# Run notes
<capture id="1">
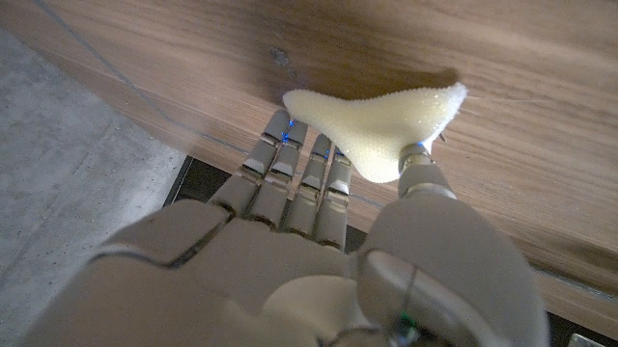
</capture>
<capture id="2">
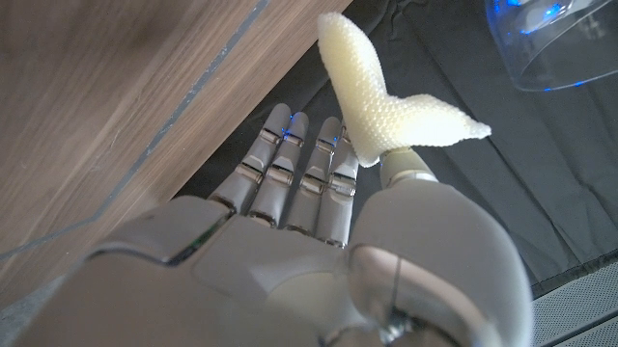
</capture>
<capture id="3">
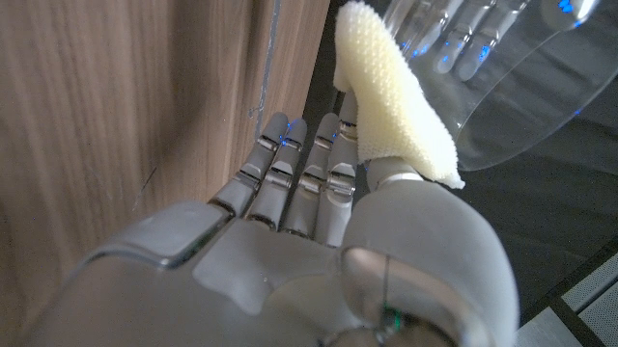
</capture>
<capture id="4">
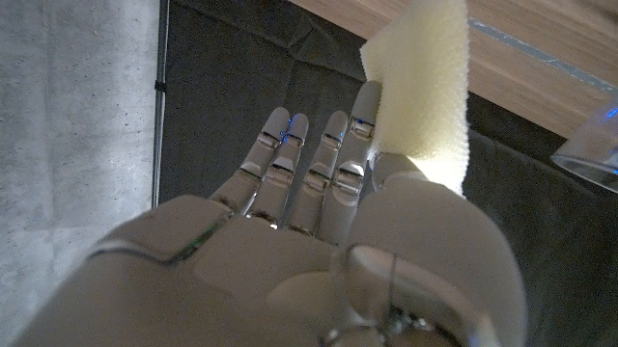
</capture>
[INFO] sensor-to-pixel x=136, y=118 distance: 28 in
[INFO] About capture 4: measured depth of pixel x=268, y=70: 23 in
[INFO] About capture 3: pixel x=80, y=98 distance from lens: 5 in
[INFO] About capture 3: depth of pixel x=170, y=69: 7 in
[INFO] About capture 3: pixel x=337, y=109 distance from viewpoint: 23 in
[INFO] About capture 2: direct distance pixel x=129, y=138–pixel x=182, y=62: 5 in
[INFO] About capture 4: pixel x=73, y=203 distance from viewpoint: 25 in
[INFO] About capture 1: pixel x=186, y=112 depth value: 13 in
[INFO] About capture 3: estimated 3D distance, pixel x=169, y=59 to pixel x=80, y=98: 3 in
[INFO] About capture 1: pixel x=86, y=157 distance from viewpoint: 19 in
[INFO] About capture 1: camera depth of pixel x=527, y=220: 8 in
